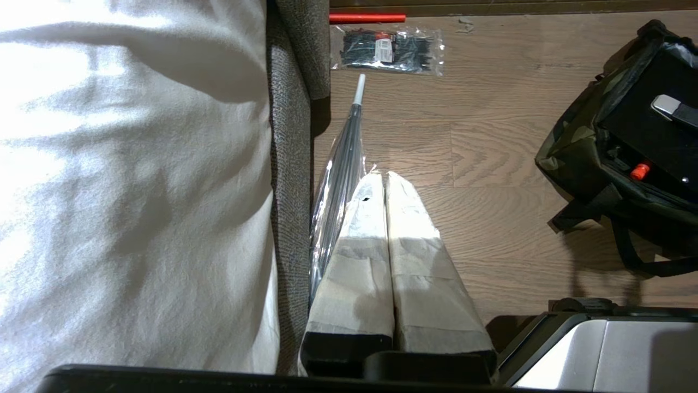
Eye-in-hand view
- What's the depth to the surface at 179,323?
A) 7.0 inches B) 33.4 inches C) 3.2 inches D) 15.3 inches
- A)
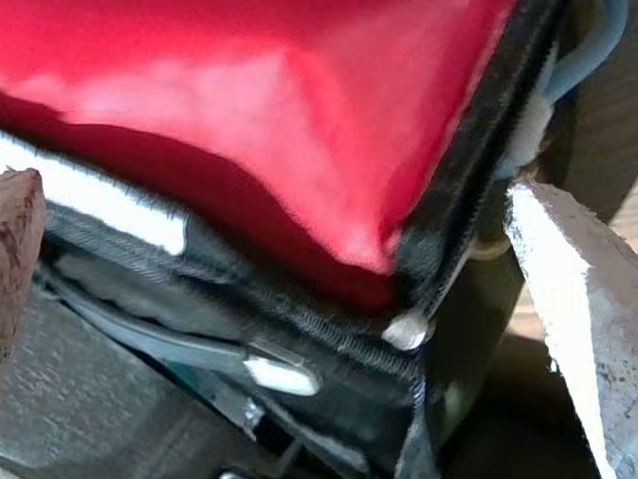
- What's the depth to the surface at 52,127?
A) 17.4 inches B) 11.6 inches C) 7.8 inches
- C)
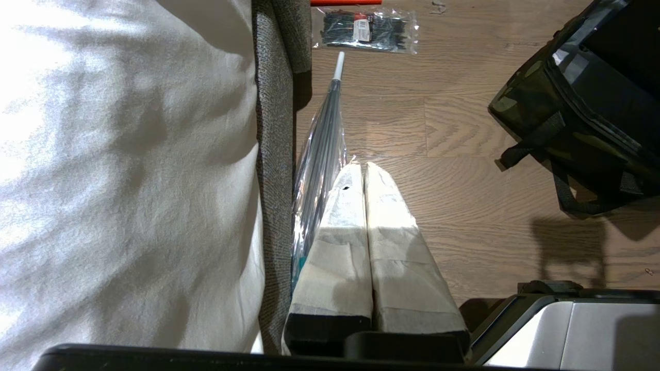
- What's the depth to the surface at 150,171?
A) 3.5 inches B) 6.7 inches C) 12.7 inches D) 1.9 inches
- B)
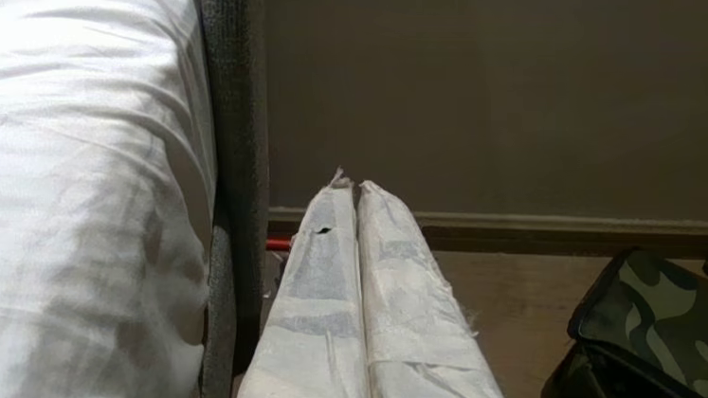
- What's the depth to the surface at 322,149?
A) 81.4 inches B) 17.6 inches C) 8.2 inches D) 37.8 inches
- D)
